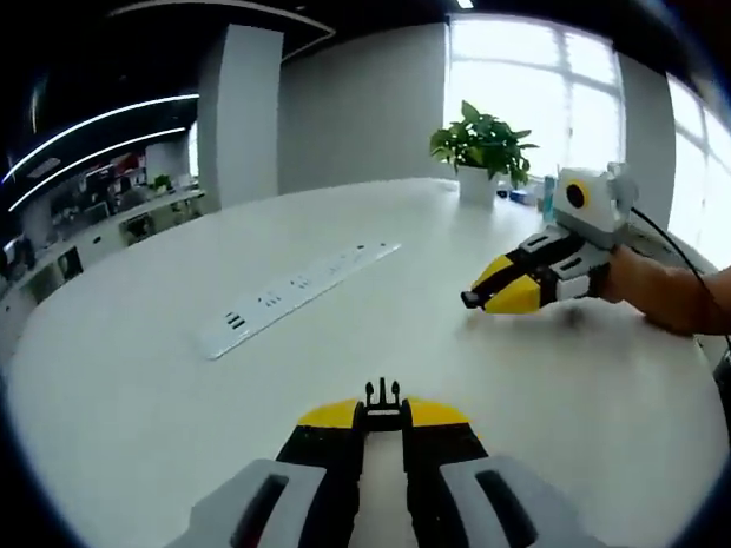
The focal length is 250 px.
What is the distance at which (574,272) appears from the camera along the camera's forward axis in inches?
5.96

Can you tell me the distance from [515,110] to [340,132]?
1.880m

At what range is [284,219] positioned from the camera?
500 mm

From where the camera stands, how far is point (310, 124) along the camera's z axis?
8.807 ft

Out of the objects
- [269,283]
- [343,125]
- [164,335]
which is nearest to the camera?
[164,335]

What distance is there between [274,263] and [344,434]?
0.871ft

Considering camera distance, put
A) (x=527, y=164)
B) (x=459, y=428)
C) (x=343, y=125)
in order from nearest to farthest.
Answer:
(x=459, y=428) → (x=527, y=164) → (x=343, y=125)

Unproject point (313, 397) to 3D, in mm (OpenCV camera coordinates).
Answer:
(-32, 74, 134)

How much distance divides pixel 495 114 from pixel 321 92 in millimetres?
2014

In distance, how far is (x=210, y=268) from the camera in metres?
0.299

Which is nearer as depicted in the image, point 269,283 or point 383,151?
point 269,283

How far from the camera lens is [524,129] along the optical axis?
1600 millimetres

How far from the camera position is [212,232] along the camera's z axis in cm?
44.8

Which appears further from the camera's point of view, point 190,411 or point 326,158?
point 326,158

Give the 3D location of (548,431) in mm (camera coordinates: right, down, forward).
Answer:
(108, 93, 95)

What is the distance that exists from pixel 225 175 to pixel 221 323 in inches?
85.99

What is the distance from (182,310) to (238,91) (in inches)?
94.94

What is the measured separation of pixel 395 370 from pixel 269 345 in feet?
0.312

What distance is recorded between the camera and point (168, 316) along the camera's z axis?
0.198m

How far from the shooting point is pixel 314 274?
10.96 inches

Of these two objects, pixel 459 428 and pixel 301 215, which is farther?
pixel 301 215

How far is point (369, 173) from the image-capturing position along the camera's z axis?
2.543m

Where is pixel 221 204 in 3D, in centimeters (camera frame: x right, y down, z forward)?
(-128.0, -62.5, 188.7)
